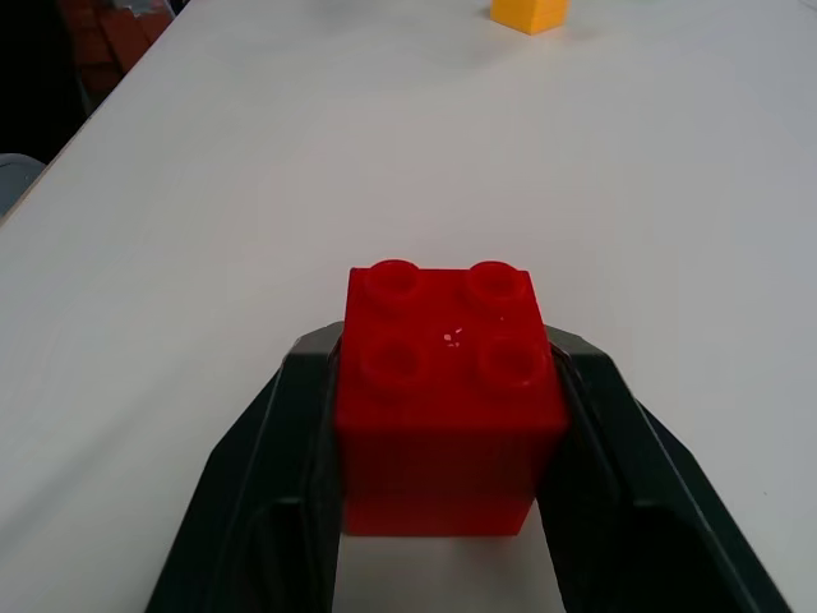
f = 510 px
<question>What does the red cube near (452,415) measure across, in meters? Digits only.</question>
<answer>0.031</answer>
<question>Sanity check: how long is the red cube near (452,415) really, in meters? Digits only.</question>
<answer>0.046</answer>
